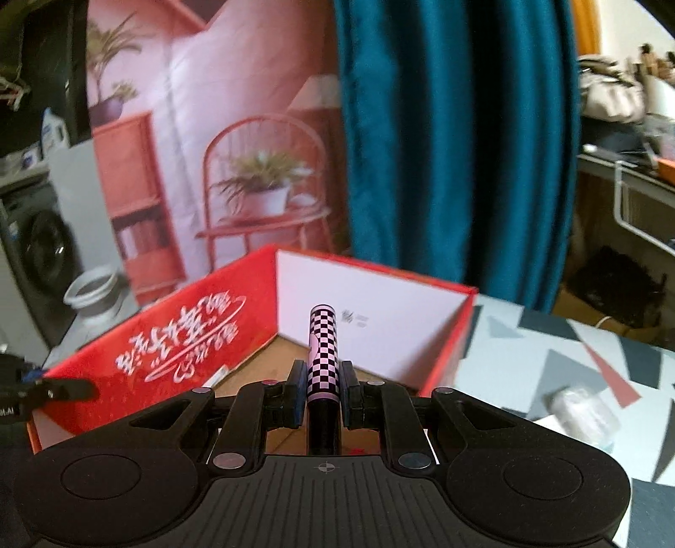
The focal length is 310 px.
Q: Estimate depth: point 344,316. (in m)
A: The range from the camera to point 344,316 is 0.333 m.
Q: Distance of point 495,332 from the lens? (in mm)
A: Measured from the camera, point 495,332 is 396 mm away.
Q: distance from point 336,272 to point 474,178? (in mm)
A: The distance of point 336,272 from point 474,178 is about 306 mm.
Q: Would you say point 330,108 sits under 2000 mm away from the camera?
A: yes
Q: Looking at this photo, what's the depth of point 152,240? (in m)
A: The distance between the lens and point 152,240 is 0.951 m.
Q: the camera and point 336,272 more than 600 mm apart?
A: no
